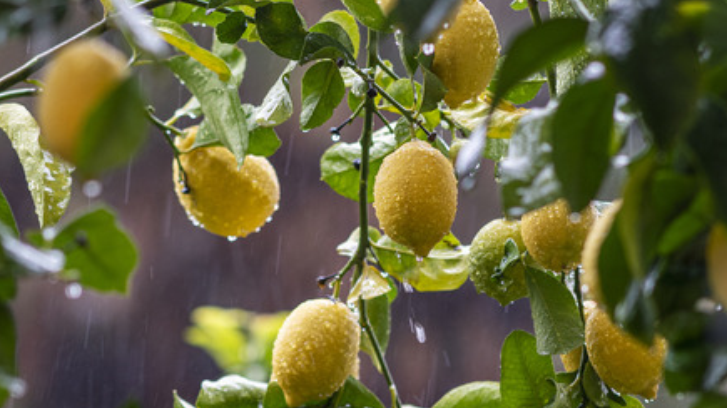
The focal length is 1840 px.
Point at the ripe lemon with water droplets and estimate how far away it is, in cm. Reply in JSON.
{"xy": [315, 351], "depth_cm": 149.0}
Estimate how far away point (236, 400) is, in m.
1.634
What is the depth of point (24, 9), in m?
0.960
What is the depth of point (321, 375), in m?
1.490
